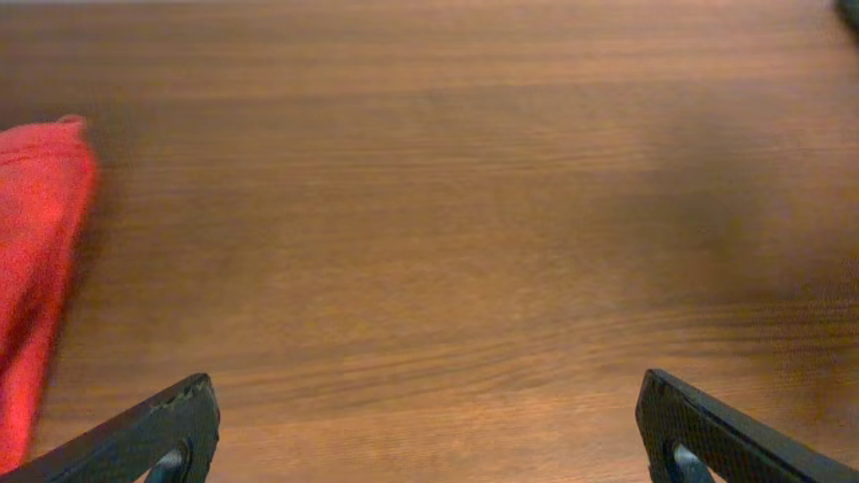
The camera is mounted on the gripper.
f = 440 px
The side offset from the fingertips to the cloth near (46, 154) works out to 0.263m left.
